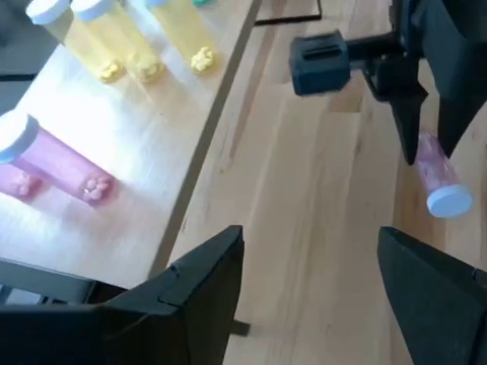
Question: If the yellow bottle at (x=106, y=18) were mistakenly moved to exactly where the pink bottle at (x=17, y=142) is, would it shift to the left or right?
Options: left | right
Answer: left

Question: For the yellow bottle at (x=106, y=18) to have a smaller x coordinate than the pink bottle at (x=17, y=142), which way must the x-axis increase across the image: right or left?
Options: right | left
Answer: left

